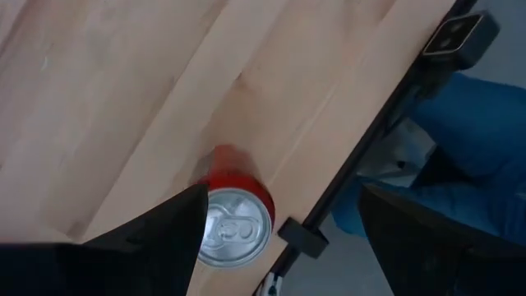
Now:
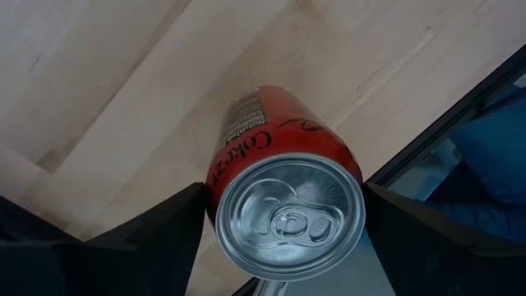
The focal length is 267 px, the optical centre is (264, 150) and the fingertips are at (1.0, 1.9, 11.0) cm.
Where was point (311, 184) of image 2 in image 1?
[238, 205]
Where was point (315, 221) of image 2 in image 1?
[242, 227]
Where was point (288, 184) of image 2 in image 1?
[223, 207]
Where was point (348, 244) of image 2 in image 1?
[266, 238]
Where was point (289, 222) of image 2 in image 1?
[227, 229]
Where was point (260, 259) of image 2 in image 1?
[216, 257]
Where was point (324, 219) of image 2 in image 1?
[248, 225]
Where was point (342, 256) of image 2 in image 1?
[263, 246]
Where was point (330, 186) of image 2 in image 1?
[249, 205]
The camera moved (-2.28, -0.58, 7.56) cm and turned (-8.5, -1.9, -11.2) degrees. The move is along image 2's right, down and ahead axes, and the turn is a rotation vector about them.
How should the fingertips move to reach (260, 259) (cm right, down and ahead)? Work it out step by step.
In image 1: (216, 257)
Lens distortion: small
Without the rotation = (216, 257) rotated by (8.5, 1.9, 11.2) degrees = (212, 203)
Parallax in y = 203 - 259 = -56 px
Pixels from centre = 203 - 150 = 53 px
Depth = (focal length * move down - pixels from centre * move ahead) / parallax = (267 * (-0.58) - 53 * 7.56) / (-56) = (-154.86 - 400.68) / (-56) = -555.54 / (-56) = 9.9 cm
Right of the camera = (x - centre x) * depth / focal length = (260 - 264) * 9.9 / 267 = -0.1 cm
Down from the camera = (y - centre y) * depth / focal length = (259 - 150) * 9.9 / 267 = 4.0 cm
Offset = (right, down, depth) - fingertips = (-0.1, 4.0, 9.9) - (1.0, 1.9, 11.0) = (-1.1, 2.1, -1.1) cm
Would closing now pinch that exact spot? maybe
